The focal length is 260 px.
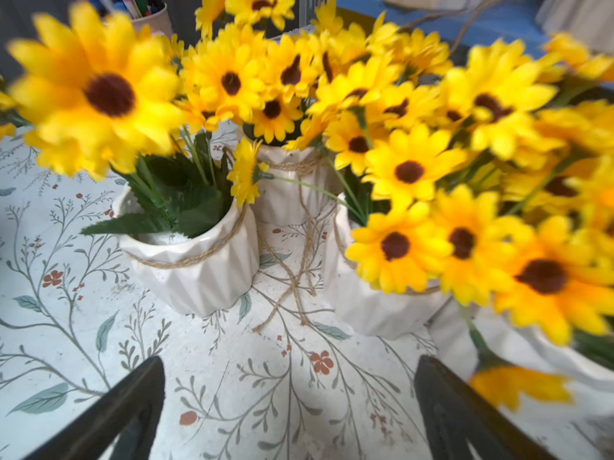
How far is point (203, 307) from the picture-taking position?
0.598 ft

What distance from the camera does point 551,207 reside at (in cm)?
10.0

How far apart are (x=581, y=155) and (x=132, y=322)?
265 mm

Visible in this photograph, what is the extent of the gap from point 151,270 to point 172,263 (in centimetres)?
1.3

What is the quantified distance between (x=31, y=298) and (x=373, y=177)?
27.3 centimetres

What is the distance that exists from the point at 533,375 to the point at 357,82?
0.508 ft

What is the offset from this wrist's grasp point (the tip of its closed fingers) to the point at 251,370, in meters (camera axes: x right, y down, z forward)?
(-0.034, 0.041, 0.081)

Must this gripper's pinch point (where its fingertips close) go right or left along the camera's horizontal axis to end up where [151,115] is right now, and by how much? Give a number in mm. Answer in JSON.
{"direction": "left", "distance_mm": 46}

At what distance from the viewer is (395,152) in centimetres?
11.1

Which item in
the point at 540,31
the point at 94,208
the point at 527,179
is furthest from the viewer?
the point at 94,208

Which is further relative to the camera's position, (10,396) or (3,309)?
(3,309)

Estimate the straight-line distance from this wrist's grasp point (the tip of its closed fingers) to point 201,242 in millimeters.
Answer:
89

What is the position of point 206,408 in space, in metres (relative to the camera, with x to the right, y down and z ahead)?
(-0.064, 0.106, 0.163)

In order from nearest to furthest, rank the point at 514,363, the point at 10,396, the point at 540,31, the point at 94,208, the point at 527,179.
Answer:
the point at 527,179, the point at 514,363, the point at 10,396, the point at 540,31, the point at 94,208

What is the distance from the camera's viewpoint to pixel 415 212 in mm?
101

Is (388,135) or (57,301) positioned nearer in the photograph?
(388,135)

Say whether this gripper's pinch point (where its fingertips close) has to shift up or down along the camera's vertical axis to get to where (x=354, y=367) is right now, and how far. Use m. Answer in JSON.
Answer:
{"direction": "down", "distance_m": 0.040}

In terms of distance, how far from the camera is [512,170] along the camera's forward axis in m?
0.108

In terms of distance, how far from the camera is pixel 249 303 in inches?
8.02

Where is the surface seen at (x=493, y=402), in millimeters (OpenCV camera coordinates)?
(99, 86, 144)

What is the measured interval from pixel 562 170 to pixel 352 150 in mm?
84

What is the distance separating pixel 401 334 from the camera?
190mm

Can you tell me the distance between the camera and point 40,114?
0.070 metres

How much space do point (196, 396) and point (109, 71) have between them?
17.3 cm

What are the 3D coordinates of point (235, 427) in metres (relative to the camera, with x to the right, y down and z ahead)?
(-0.045, 0.113, 0.159)

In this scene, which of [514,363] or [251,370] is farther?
[251,370]

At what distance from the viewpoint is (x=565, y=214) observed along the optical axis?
0.318 ft
